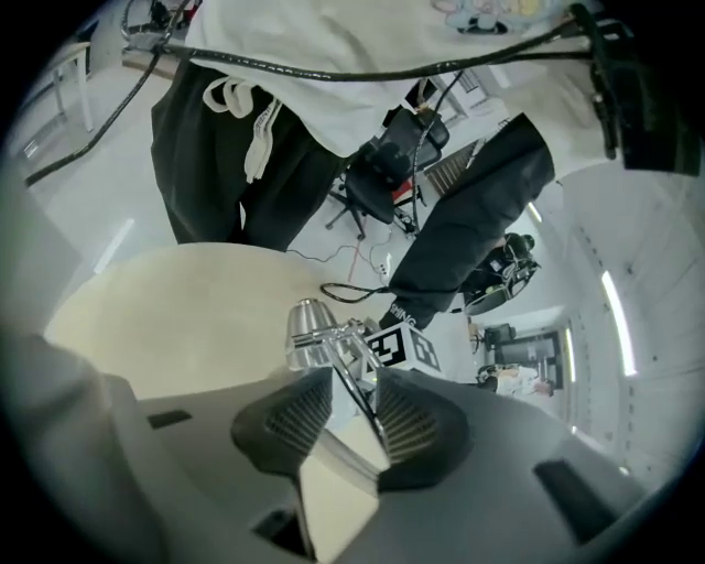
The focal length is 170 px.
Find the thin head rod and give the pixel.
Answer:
(350, 386)

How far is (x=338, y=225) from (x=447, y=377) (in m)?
2.788

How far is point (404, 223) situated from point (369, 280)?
1.389m

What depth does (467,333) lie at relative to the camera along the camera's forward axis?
3.341 m

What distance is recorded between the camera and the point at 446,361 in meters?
2.384

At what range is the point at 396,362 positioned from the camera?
17.5cm

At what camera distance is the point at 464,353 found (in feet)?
9.729

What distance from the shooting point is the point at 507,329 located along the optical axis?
3231 mm

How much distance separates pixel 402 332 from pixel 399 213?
8.706 feet

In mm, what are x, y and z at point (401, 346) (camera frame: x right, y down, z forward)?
(57, 74, 189)

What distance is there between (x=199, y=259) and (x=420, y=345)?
36.8 centimetres

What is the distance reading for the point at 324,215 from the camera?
154.8 centimetres

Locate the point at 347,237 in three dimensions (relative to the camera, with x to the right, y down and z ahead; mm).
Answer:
(-70, -495, 1677)

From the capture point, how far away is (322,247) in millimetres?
1444

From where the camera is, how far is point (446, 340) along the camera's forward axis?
99.83 inches
